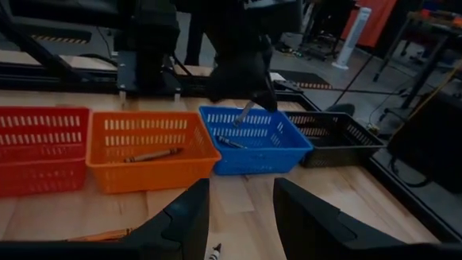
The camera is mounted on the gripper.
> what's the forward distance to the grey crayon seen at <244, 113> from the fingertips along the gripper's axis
12.5 inches
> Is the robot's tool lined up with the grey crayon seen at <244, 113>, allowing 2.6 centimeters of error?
No
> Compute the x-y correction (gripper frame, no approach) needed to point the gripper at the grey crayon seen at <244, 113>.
Right by 1.4 inches, then down by 1.8 inches
